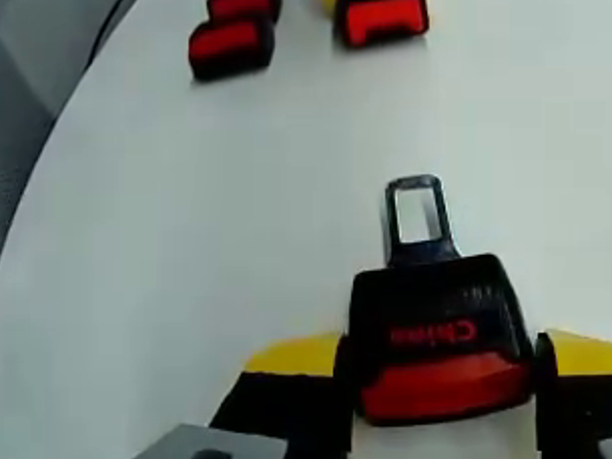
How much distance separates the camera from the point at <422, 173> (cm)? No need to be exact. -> 18
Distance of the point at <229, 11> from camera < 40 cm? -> yes
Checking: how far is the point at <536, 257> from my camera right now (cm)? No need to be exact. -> 14
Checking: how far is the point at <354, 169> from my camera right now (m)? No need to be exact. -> 0.19
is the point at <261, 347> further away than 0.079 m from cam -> yes
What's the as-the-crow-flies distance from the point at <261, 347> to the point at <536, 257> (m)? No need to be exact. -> 0.11
